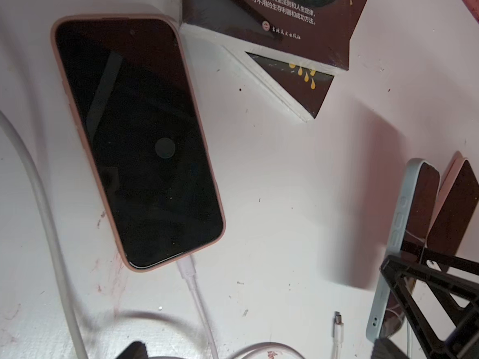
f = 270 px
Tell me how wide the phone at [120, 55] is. About 7.3 cm.
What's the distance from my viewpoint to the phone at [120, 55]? About 17.0 cm.
